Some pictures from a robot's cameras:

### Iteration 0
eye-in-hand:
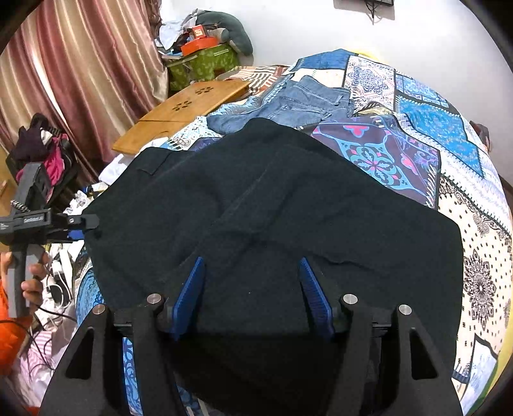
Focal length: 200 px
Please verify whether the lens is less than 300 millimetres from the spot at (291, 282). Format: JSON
{"value": true}

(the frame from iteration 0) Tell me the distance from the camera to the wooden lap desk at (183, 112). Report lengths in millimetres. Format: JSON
{"value_mm": 576}


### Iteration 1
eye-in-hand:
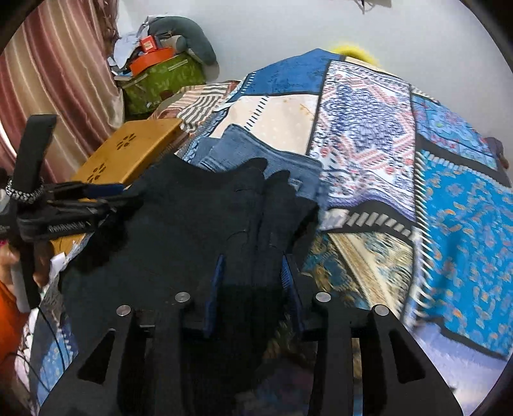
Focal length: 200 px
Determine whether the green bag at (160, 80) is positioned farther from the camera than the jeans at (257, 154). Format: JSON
{"value": true}

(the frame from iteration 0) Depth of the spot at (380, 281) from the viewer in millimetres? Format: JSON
{"value_mm": 100}

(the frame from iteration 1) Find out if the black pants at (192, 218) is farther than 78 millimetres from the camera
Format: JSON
{"value": true}

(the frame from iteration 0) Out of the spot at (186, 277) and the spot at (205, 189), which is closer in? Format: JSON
{"value": "spot at (186, 277)"}

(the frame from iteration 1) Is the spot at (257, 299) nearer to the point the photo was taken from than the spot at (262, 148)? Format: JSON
{"value": true}

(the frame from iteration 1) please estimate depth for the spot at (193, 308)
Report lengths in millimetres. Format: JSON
{"value_mm": 72}

